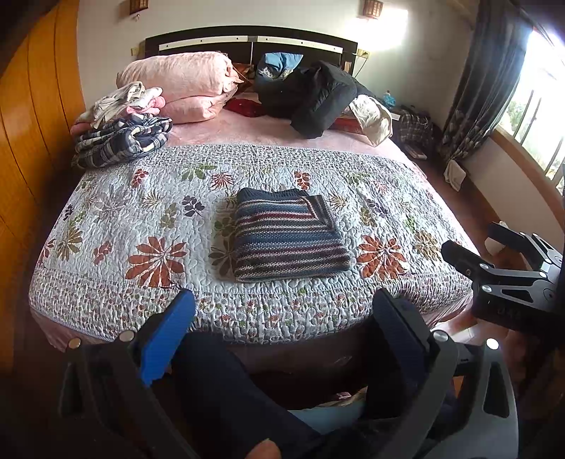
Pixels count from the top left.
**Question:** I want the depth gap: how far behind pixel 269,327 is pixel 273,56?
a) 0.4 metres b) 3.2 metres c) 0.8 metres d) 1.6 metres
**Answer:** c

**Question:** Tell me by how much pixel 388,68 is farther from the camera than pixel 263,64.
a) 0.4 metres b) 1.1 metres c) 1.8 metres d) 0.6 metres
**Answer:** a

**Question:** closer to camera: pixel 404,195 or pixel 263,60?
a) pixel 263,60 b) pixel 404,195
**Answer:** b

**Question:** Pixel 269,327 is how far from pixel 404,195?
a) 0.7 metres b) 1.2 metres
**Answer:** a

